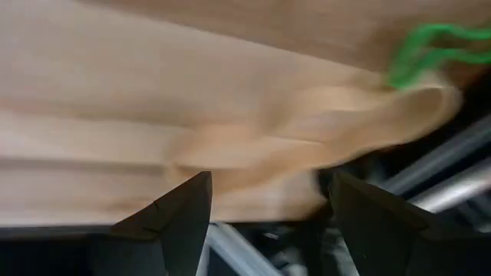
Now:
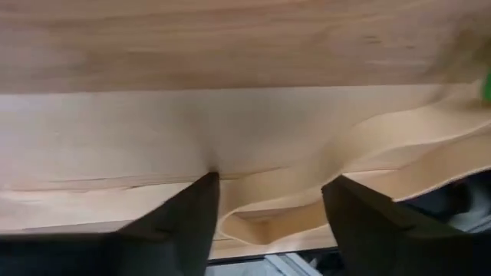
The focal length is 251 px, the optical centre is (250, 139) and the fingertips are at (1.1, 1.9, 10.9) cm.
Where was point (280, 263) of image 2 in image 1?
[217, 235]
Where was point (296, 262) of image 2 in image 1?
[232, 237]
